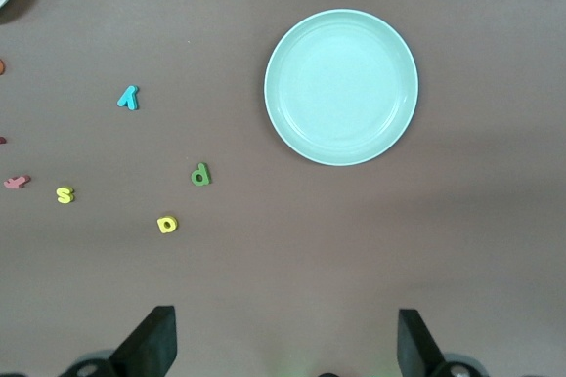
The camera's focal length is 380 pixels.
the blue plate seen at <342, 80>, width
about 7.8 inches
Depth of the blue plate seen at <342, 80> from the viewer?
about 19.9 inches
